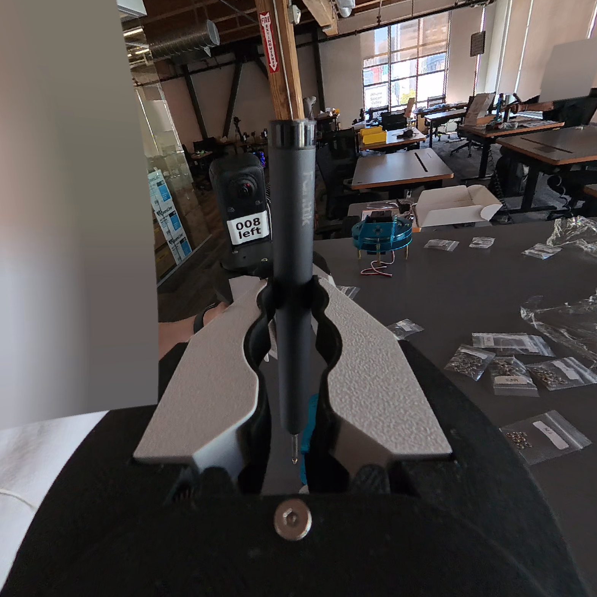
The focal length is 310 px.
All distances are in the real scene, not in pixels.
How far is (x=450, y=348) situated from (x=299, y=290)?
0.360m

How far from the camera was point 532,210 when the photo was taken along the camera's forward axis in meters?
3.247

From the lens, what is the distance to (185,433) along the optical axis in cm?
6.7

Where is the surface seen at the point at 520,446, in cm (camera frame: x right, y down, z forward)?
(21.4, 14.3, 29.2)

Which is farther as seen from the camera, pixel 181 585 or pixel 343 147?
pixel 343 147

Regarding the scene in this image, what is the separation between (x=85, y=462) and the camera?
0.203 ft

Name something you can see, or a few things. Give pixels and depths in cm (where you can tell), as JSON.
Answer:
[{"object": "dark grey pen-shaped electric screwdriver", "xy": [290, 242], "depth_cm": 12.0}, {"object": "blue metal bracket", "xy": [306, 443], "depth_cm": 25.8}, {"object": "blue round assembly", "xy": [381, 234], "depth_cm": 58.0}, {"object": "white box", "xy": [454, 206]}]

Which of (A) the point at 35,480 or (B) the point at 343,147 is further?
(B) the point at 343,147

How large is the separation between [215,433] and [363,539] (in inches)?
1.41

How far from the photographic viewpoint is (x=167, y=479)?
0.193 feet

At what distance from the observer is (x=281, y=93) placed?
3259mm

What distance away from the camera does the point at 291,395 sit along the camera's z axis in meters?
0.153

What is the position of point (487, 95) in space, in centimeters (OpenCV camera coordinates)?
(235.4, -253.2, 389.6)

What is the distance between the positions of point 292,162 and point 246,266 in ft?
0.558

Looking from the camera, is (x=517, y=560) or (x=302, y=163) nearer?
(x=517, y=560)

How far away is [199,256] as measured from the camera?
3912mm

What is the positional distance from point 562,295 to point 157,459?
1.957 feet

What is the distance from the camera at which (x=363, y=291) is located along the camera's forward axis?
57.5 centimetres
